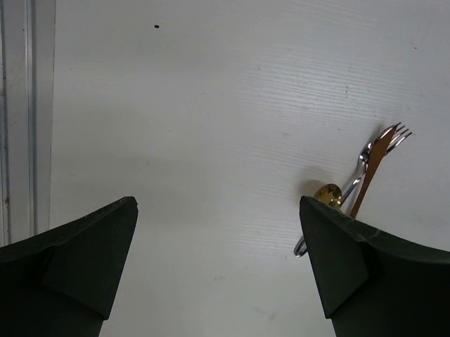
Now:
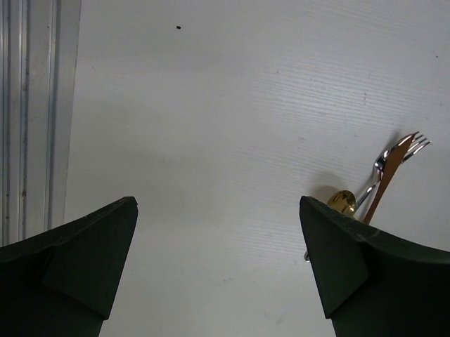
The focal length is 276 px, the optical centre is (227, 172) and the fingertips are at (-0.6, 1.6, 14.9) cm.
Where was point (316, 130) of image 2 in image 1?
[300, 125]
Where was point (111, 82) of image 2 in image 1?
[92, 84]
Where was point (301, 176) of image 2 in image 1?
[287, 171]
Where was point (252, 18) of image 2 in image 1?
[233, 16]
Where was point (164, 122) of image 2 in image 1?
[149, 123]
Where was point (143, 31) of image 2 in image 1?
[124, 31]
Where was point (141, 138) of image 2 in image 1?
[127, 140]
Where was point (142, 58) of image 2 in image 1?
[124, 59]
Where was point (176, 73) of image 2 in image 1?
[160, 73]
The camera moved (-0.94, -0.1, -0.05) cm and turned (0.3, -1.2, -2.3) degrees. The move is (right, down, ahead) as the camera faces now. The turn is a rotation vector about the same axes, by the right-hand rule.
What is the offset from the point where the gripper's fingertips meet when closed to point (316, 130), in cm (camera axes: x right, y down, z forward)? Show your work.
In image 1: (300, 125)
Lens distortion: small
With the camera's turn undone = (300, 125) rotated by (-0.3, 1.2, 2.3) degrees = (308, 129)
Parallax in x = 308 − 316 = -8 px, too small to triangulate
Depth ≈ 30.3 cm
Right of the camera ≈ 9.9 cm
Down from the camera ≈ -4.7 cm
From the fingertips = (right, down, depth) − fingertips = (9.9, -4.7, 30.3) − (-0.6, 1.6, 14.9) = (10.5, -6.3, 15.4) cm
Between the fingers? no
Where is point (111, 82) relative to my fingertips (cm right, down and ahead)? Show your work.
In image 1: (92, 84)
Lens distortion: small
With the camera's turn undone = (92, 84) rotated by (-0.3, 1.2, 2.3) degrees = (103, 81)
Parallax in x = 103 − 111 = -8 px, too small to triangulate
Depth ≈ 28.2 cm
Right of the camera = (x − centre x) × depth / focal length = (111 − 227) × 28.2 / 276 = -11.9 cm
Down from the camera = (y − centre y) × depth / focal length = (82 − 172) × 28.2 / 276 = -9.2 cm
From the fingertips = (right, down, depth) − fingertips = (-11.9, -9.2, 28.2) − (-0.6, 1.6, 14.9) = (-11.3, -10.8, 13.3) cm
Between the fingers? no
